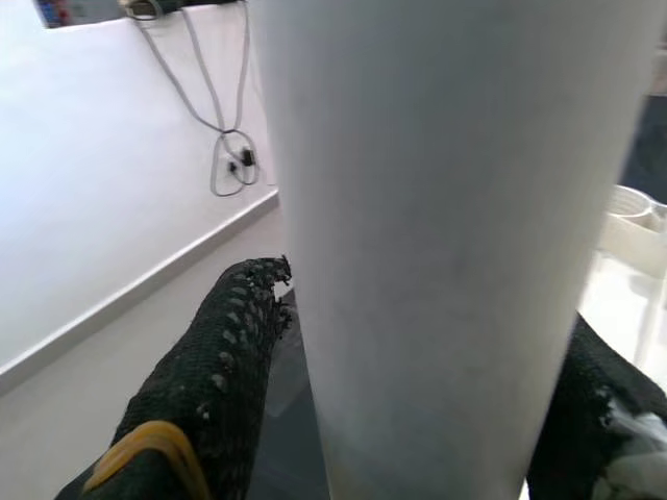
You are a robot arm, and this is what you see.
What is the Euclidean distance between the spot at 122,451 and the spot at 384,54 (centimetres)? Answer: Approx. 5.7 cm
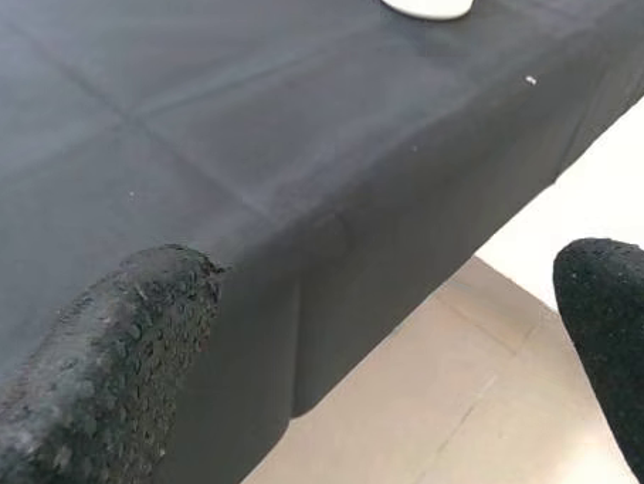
What is the Euclidean distance between the spot at 361,274 and the spot at 109,321 (centimetres)? Answer: Approx. 15.8 cm
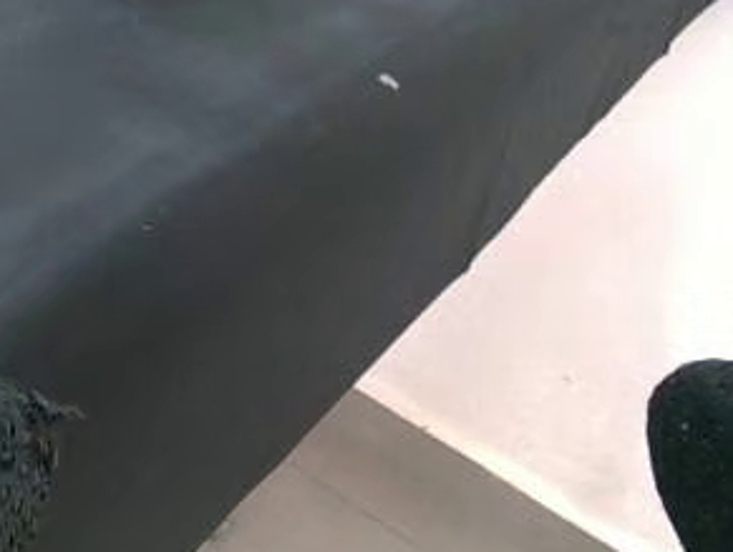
What is the Euclidean distance between the spot at 144,291 and the spot at 280,152 (centimetres)? Answer: Approx. 5.0 cm
